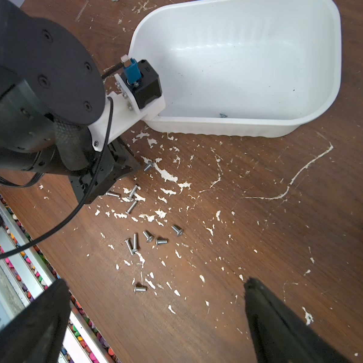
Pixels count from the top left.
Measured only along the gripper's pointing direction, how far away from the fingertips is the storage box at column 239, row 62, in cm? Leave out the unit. 28.0
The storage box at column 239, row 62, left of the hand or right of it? right
